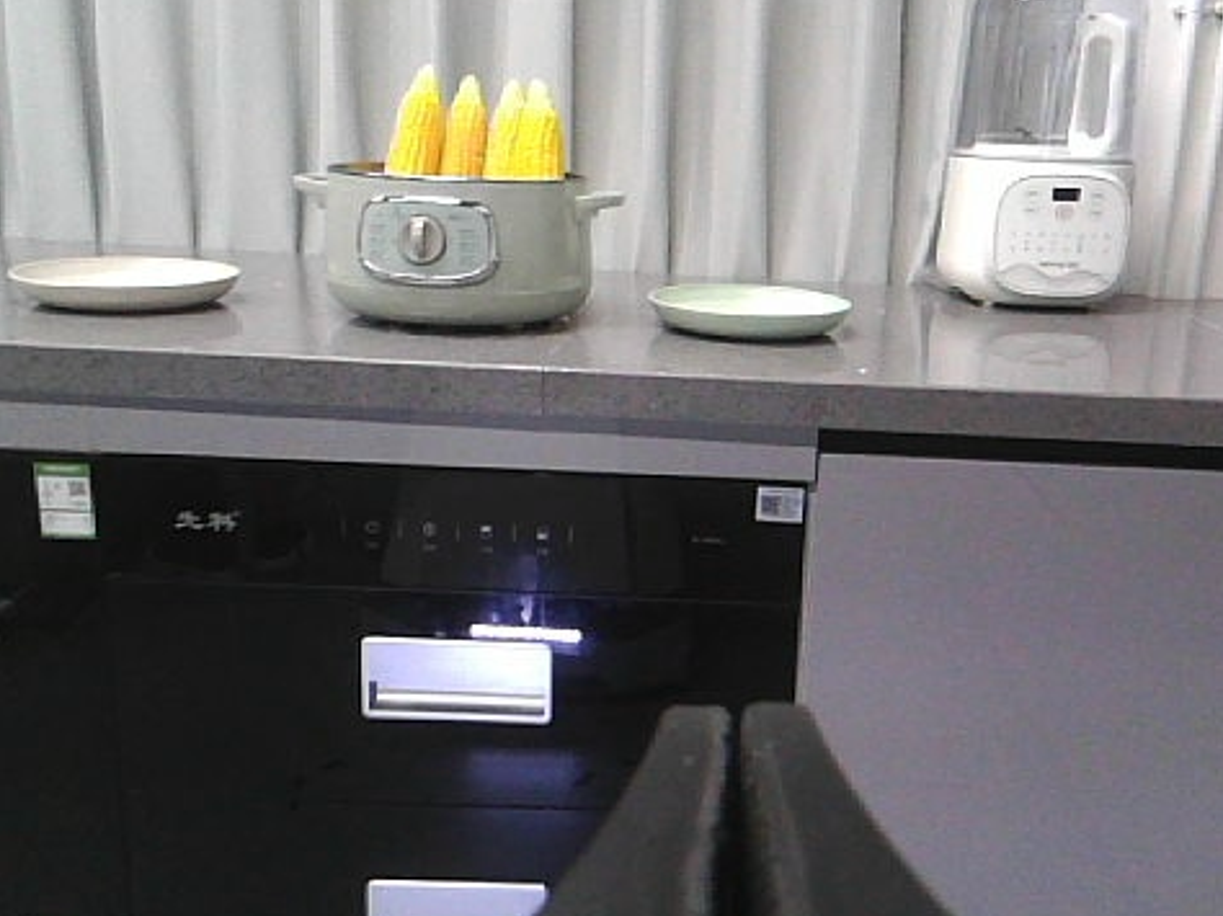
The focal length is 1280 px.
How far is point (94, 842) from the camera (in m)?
1.16
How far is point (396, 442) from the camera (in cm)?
105.2
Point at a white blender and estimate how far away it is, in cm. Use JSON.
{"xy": [1035, 199], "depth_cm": 141.1}
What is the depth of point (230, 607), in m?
1.09
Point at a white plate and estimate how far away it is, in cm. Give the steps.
Pixel: (811, 316)
Opposite edges: (659, 312), (847, 312)
Size in the image = 847 - 659 = 188 px
Real size ≈ 17.7 cm
Depth = focal length × real size / size in the image = 1280 × 17.7 / 188 = 120.5 cm
